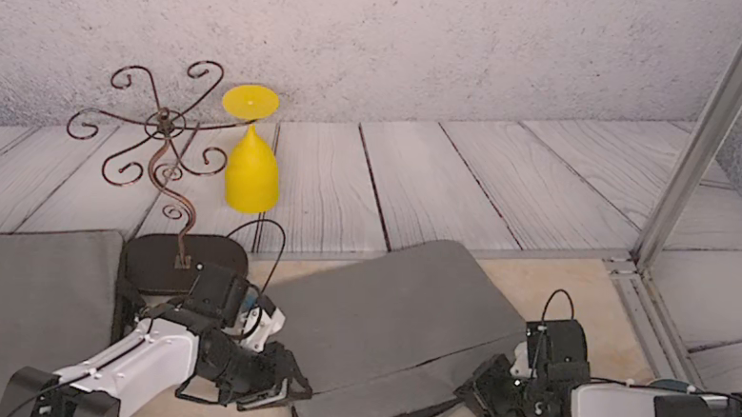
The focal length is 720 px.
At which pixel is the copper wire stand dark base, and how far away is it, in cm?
(179, 264), 118.8 cm
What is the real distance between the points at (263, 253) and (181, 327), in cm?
55.9
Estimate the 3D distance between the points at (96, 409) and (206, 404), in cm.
32.7
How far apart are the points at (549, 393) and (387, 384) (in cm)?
27.2
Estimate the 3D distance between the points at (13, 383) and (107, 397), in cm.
7.4
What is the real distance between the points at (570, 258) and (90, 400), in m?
0.954
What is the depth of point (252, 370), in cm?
87.5
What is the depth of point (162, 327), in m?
0.737
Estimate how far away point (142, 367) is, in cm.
64.5
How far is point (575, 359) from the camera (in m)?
0.825
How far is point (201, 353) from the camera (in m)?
0.744
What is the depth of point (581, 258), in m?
1.249
